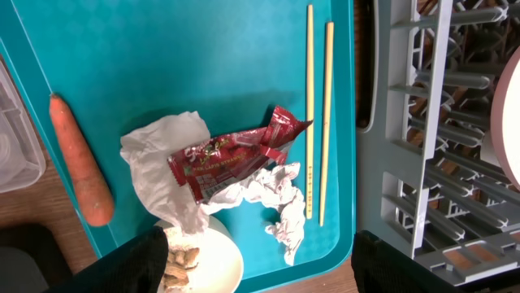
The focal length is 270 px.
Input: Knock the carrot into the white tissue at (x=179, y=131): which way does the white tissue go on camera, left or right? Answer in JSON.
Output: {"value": "right"}
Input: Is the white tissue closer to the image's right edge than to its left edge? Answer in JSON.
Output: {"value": "no"}
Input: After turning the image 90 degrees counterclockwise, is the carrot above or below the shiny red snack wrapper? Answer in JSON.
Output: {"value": "below"}
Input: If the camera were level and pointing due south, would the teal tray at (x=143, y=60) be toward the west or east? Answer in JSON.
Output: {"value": "east"}
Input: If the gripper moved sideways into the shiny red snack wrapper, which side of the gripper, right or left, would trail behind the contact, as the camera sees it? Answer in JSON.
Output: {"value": "right"}
